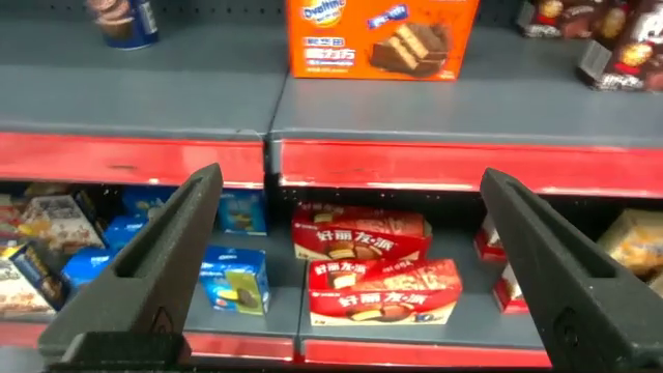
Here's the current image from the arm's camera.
Between pixel 121,172 and pixel 452,337, the one more in the foreground is pixel 121,172.
Along the camera's viewing axis, pixel 159,230 is 91 mm out.
Along the camera's viewing axis, pixel 18,70 is 379 mm out.
Looking through the camera, the orange cake box at pixel 382,37 is about 344 mm away.
The range from the camera to pixel 70,153 is 300 mm.
